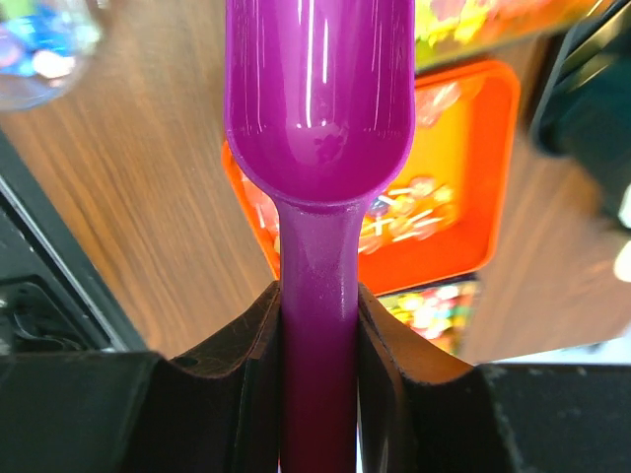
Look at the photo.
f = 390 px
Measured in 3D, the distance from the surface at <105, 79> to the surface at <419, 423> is 274mm.
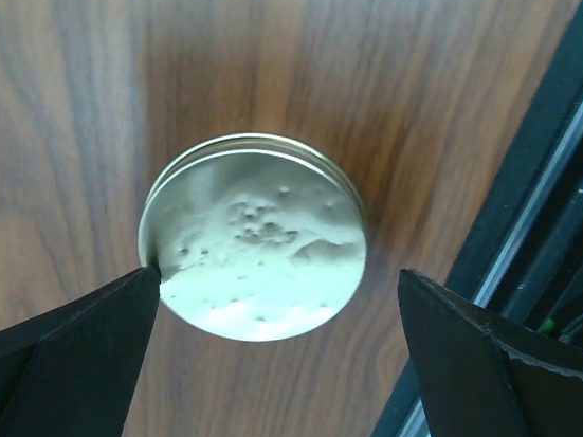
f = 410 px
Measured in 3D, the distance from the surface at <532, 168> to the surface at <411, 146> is 49mm.
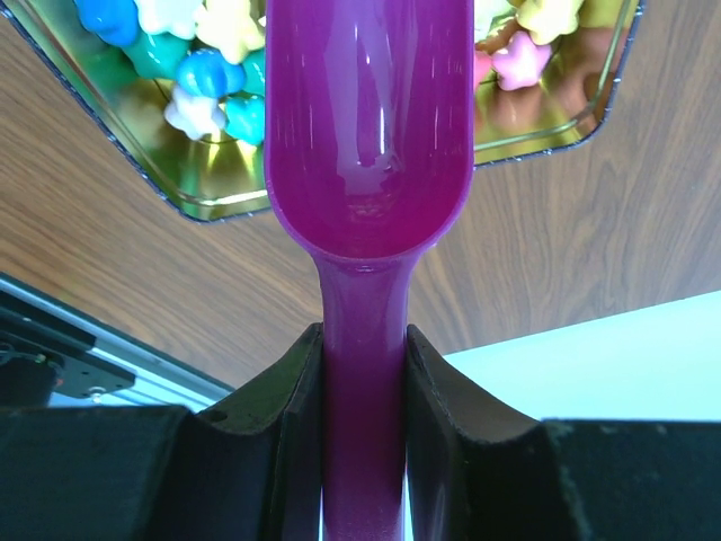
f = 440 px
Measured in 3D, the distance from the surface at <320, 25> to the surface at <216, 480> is 98mm.
